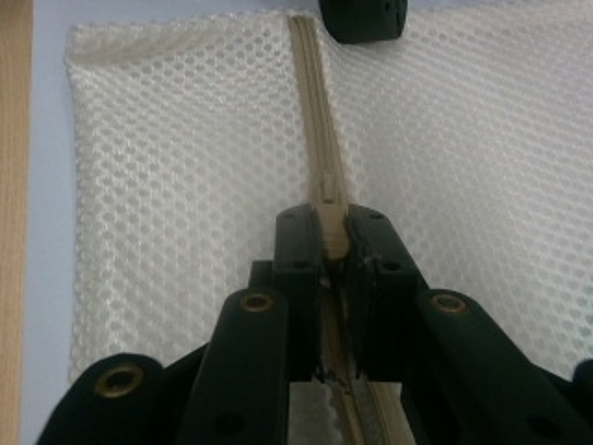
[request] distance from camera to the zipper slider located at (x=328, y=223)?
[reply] The distance between the lens and the zipper slider located at (x=328, y=223) is 9.5 cm.
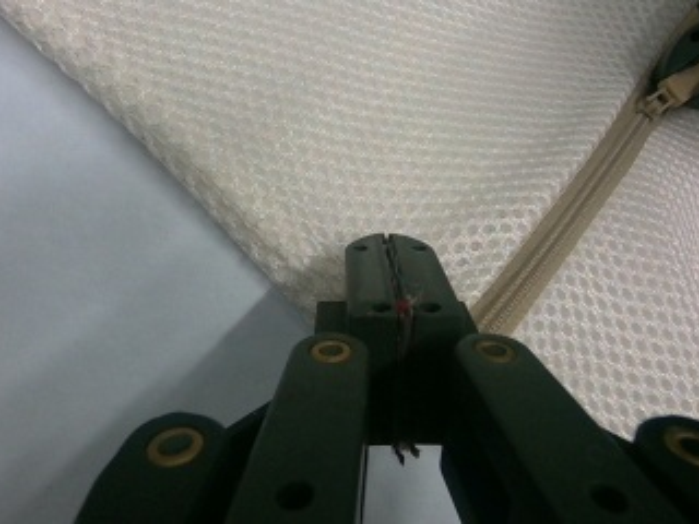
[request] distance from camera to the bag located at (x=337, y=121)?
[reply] The distance between the lens and the bag located at (x=337, y=121) is 11.7 cm.
